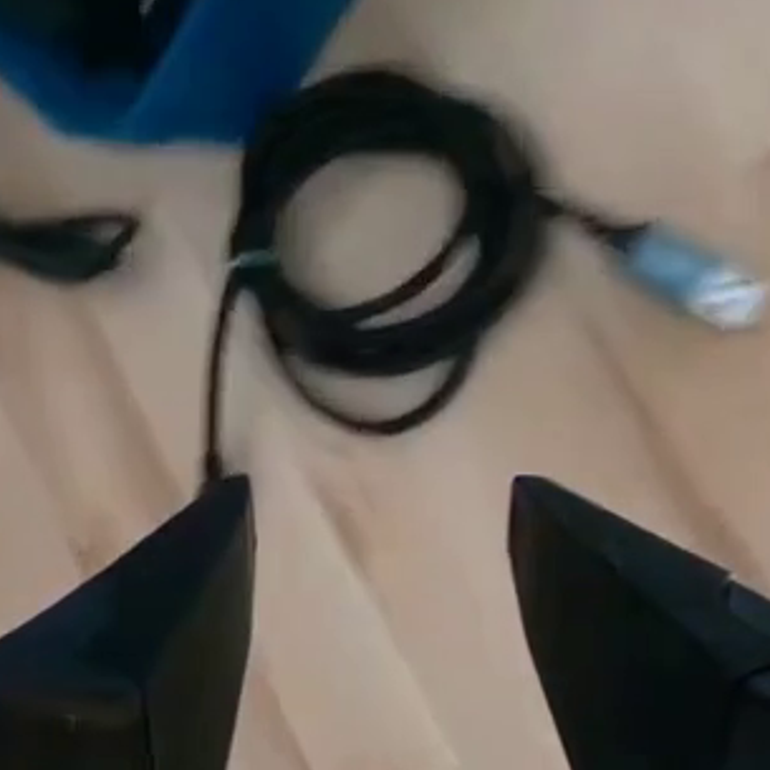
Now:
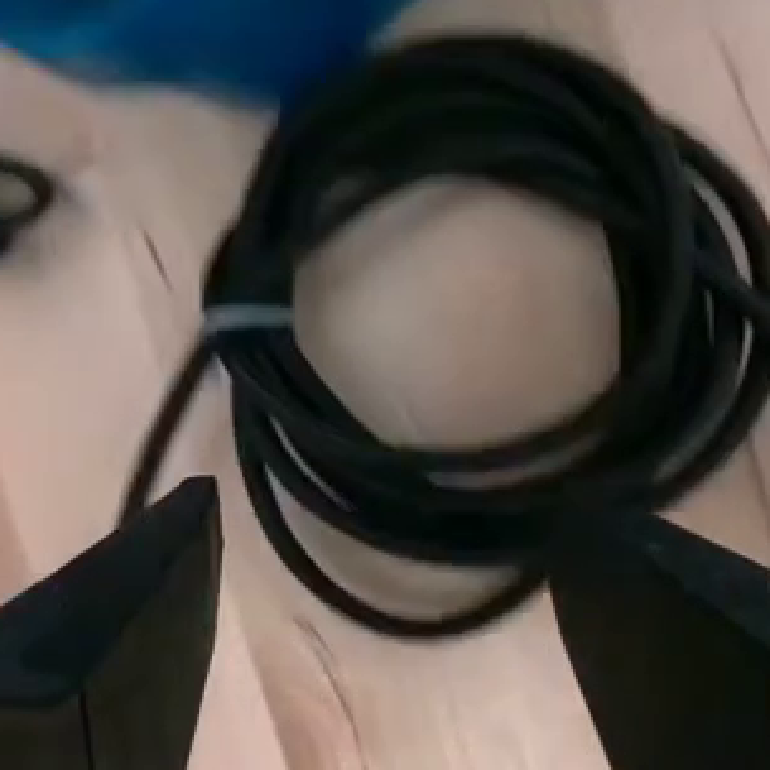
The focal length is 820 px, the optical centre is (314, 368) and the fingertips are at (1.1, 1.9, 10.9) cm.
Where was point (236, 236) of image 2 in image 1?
[237, 216]
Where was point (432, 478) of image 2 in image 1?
[374, 323]
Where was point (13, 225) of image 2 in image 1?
[117, 248]
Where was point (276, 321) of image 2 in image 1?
[270, 260]
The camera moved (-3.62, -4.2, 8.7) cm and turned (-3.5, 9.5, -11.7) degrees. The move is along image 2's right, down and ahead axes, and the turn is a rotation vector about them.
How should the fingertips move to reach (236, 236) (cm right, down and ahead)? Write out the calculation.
Match in image 1: (237, 216)
Lens distortion: small
Corrected for the turn = (237, 216) rotated by (3.5, -9.5, 11.7) degrees = (135, 132)
Disparity in y = 132 - 236 = -104 px
Pixels from centre = 132 - 368 = -236 px
Depth = (focal length * move down - pixels from centre * move ahead) / disparity = (820 * (-4.2) - (-236) * 8.7) / (-104) = (-3444 - (-2053.2)) / (-104) = -1390.8 / (-104) = 13.4 cm
Right of the camera = (x - centre x) * depth / focal length = (236 - 314) * 13.4 / 820 = -1.3 cm
Down from the camera = (y - centre y) * depth / focal length = (236 - 368) * 13.4 / 820 = -2.2 cm
From the fingertips = (right, down, depth) - fingertips = (-1.3, -2.2, 13.4) - (1.1, 1.9, 10.9) = (-2.4, -4.1, 2.5) cm
Between the fingers? no
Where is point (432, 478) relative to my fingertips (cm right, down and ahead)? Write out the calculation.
Match in image 1: (374, 323)
Lens distortion: small
Corrected for the turn = (374, 323) rotated by (3.5, -9.5, 11.7) degrees = (252, 272)
Disparity in y = 272 - 478 = -206 px
Pixels from centre = 272 - 368 = -96 px
Depth = (focal length * move down - pixels from centre * move ahead) / disparity = (820 * (-4.2) - (-96) * 8.7) / (-206) = (-3444 - (-835.2)) / (-206) = -2608.8 / (-206) = 12.7 cm
Right of the camera = (x - centre x) * depth / focal length = (432 - 314) * 12.7 / 820 = 1.8 cm
Down from the camera = (y - centre y) * depth / focal length = (478 - 368) * 12.7 / 820 = 1.7 cm
From the fingertips = (right, down, depth) - fingertips = (1.8, 1.7, 12.7) - (1.1, 1.9, 10.9) = (0.7, -0.2, 1.8) cm
Between the fingers? no
